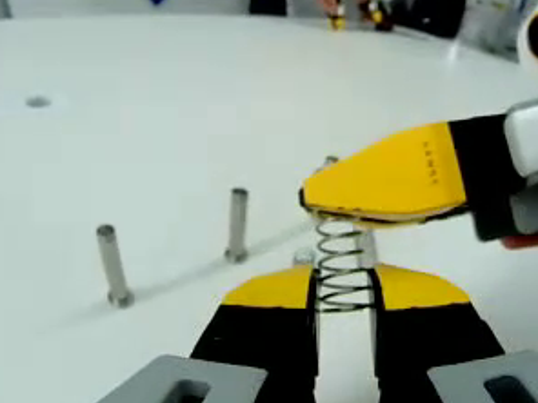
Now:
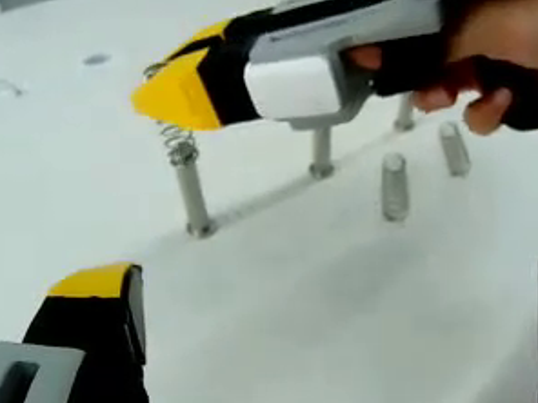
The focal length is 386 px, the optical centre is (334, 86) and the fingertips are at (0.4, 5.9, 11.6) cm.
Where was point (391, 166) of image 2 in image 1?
[302, 258]
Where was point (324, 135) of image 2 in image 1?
[241, 219]
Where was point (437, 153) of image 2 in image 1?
[347, 248]
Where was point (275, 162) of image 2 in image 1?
[191, 243]
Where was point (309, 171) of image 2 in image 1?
[225, 255]
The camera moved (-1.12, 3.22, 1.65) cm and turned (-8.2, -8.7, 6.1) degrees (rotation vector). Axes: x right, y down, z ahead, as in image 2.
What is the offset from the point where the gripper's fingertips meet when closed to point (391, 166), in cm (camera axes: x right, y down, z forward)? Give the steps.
In image 1: (302, 258)
Lens distortion: too large to triangulate
Estimated depth ≈ 25.0 cm
Right of the camera ≈ 3.8 cm
Down from the camera ≈ 5.3 cm
From the fingertips = (right, down, depth) - fingertips = (3.8, 5.3, 25.0) - (0.4, 5.9, 11.6) = (3.4, -0.6, 13.4) cm
Is that point where the fingertips would close? no
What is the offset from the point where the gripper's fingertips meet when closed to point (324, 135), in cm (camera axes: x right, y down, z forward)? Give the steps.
In image 1: (241, 219)
Lens distortion: too large to triangulate
Estimated depth ≈ 24.2 cm
Right of the camera = (x - centre x) × depth / focal length = (324 - 334) × 24.2 / 386 = -0.6 cm
Down from the camera = (y - centre y) × depth / focal length = (135 - 86) × 24.2 / 386 = 3.1 cm
From the fingertips = (right, down, depth) - fingertips = (-0.6, 3.1, 24.2) - (0.4, 5.9, 11.6) = (-1.0, -2.8, 12.6) cm
Is that point where the fingertips would close? no
